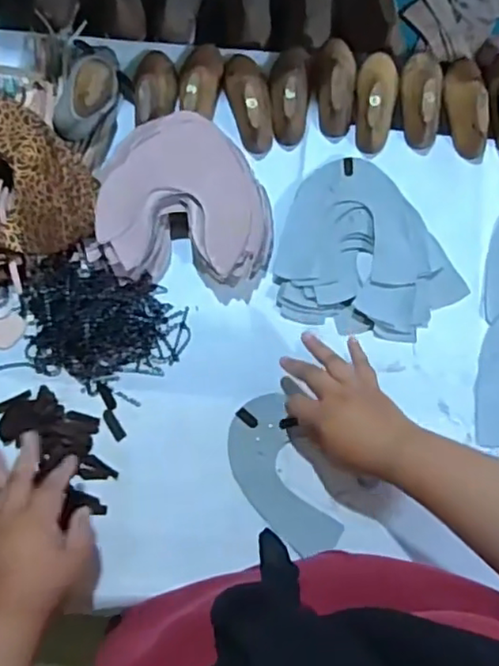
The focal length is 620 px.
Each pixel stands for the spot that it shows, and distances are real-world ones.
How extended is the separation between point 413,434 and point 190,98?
47.6 cm

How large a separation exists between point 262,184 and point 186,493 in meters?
0.372

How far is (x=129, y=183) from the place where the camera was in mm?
696

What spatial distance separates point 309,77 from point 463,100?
0.631 ft

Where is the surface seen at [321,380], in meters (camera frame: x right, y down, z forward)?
(0.072, 0.047, 0.608)

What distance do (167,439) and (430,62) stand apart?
0.563m

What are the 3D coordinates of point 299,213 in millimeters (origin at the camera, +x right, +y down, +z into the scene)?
(60, -141, 731)

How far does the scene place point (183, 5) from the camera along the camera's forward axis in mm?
908

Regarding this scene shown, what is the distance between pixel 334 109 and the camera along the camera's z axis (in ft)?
2.430

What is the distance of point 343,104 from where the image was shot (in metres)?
0.771

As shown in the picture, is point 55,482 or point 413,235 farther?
point 413,235

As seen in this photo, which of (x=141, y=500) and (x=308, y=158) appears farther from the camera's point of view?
(x=308, y=158)

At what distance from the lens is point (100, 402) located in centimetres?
67.7

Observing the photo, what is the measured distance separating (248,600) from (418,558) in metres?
0.303

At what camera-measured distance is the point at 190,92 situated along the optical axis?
75.0 centimetres

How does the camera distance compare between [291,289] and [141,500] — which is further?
[291,289]

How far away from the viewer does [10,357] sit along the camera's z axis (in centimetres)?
70.3

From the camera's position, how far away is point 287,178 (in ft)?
2.474

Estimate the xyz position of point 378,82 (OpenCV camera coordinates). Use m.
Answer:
(0.155, -0.299, 0.737)

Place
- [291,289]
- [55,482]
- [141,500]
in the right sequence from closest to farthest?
[55,482]
[141,500]
[291,289]

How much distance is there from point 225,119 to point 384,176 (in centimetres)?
21.8

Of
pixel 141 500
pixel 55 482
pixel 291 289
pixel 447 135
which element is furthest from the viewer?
pixel 447 135

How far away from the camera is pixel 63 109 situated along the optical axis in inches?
28.33
